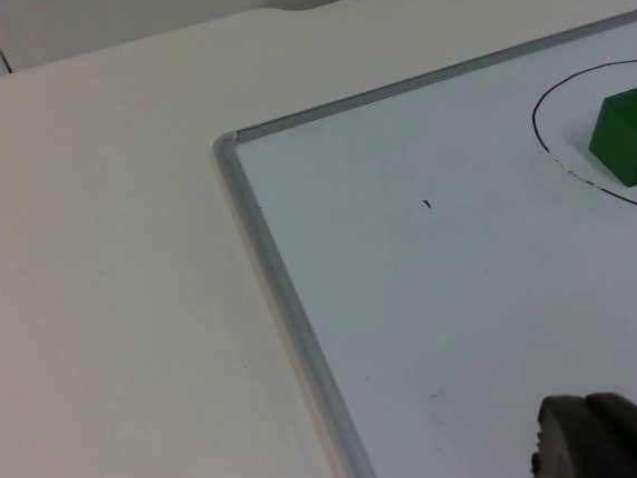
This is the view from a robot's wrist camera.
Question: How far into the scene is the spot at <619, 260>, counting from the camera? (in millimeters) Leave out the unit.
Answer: 472

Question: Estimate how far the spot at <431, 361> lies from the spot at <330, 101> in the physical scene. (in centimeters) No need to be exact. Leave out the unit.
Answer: 29

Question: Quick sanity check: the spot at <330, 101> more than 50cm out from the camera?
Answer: yes

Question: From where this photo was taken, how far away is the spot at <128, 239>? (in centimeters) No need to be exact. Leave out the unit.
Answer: 53

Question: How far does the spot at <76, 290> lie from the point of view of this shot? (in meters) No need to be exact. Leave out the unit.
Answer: 0.50

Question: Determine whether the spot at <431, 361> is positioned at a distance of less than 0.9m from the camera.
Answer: yes

